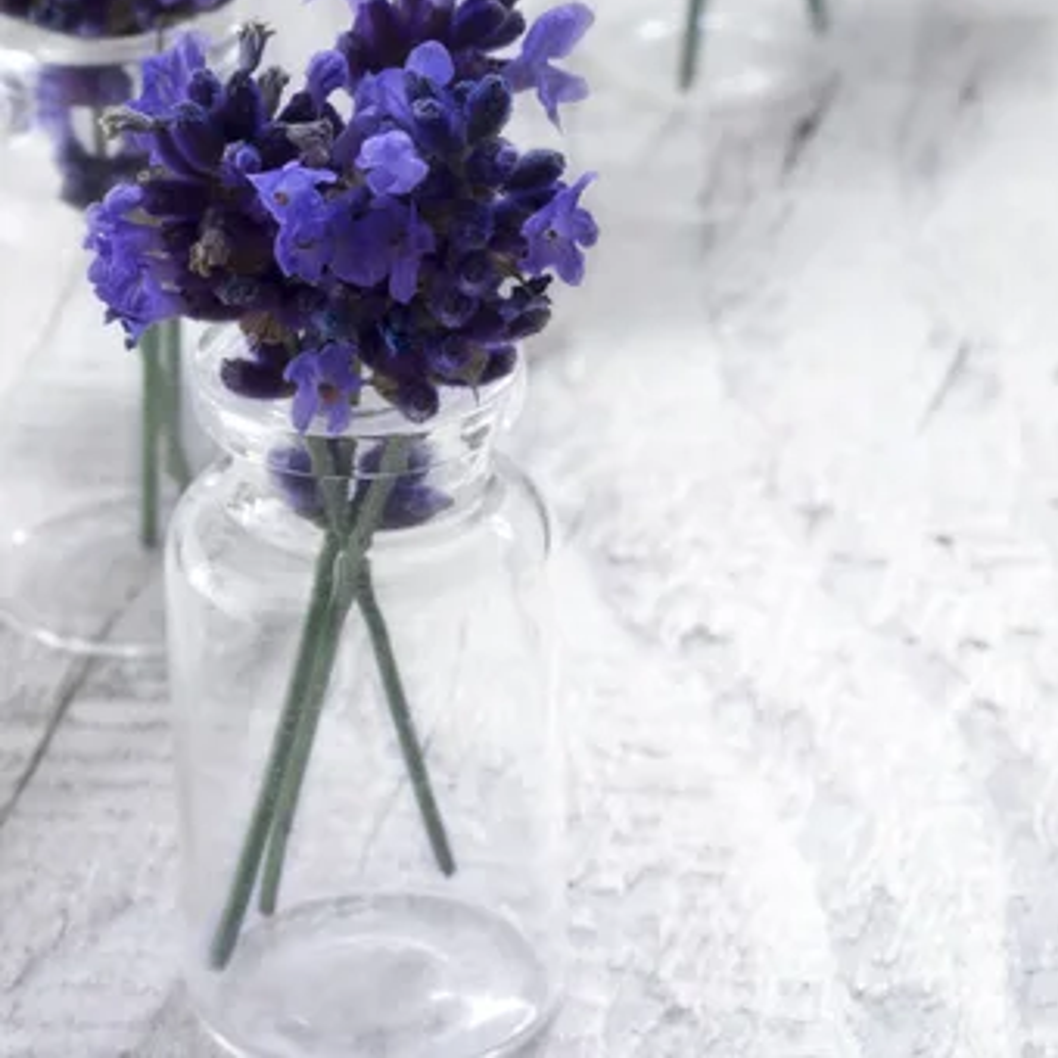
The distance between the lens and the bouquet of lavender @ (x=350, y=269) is 42.5cm.
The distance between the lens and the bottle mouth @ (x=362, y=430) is 44.3cm.
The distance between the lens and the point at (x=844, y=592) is 52.9cm.
